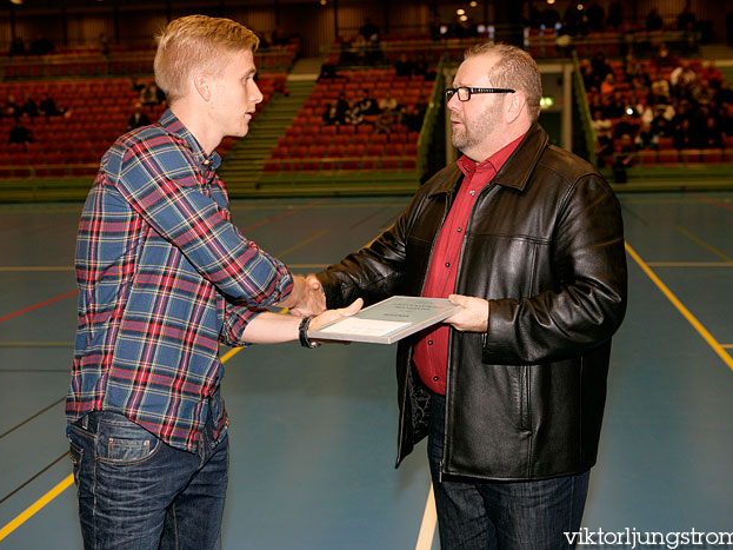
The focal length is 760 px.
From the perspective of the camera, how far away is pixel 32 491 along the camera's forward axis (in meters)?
4.18

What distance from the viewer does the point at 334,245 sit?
39.7 feet

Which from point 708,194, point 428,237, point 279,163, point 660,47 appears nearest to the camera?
point 428,237

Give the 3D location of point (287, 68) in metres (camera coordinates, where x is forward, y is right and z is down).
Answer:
(30.54, -3.15, -8.22)

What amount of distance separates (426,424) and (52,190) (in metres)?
22.4

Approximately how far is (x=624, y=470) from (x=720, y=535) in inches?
29.7

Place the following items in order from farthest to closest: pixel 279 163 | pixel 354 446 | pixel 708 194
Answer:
1. pixel 279 163
2. pixel 708 194
3. pixel 354 446

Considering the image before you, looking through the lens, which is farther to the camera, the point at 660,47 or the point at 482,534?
the point at 660,47

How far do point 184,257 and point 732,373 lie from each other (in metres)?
4.98

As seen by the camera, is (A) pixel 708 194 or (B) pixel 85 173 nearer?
(A) pixel 708 194

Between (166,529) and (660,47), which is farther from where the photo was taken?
(660,47)

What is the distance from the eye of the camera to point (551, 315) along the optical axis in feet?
7.15

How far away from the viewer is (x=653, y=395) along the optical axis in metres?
5.38

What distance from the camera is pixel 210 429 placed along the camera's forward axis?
222 centimetres

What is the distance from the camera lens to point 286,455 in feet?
15.0

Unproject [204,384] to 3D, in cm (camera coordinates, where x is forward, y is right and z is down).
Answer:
(209, -44, 30)

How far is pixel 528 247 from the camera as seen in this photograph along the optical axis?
2282 millimetres

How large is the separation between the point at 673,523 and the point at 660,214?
1272 centimetres

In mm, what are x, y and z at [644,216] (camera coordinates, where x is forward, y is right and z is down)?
(15192, 5513, -1168)

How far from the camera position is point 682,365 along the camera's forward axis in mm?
6006

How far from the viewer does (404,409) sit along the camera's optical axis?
8.63 ft

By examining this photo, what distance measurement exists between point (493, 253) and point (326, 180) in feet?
65.1

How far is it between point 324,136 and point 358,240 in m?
12.0
